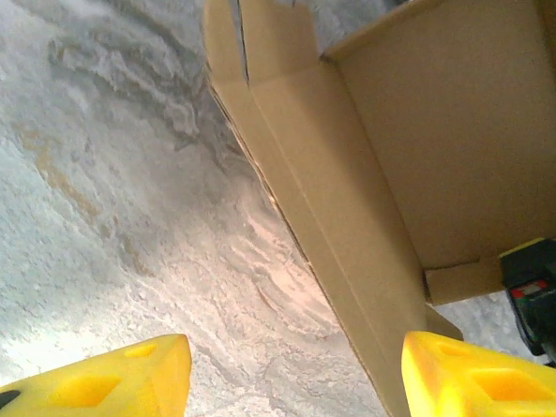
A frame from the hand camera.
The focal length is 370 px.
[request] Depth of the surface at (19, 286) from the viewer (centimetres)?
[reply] 22.2 centimetres
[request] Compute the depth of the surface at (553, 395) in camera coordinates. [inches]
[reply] 2.3 inches
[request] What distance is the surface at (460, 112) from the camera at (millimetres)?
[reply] 265 millimetres
